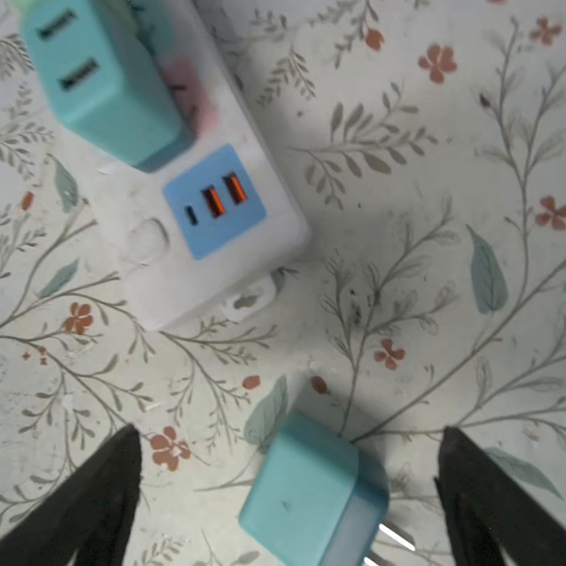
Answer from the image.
Which edge of the photo, left or right, is the long white power strip farther from? right
Which way should a wrist camera swing, left or right, to re-center its view from the teal plug to the long white power strip? left
If objects in the photo were listed from top to bottom, which of the long white power strip or the teal plug would come later? the teal plug
If the photo is rotated 90 degrees clockwise, which ends up farther right: the long white power strip or the teal plug? the long white power strip
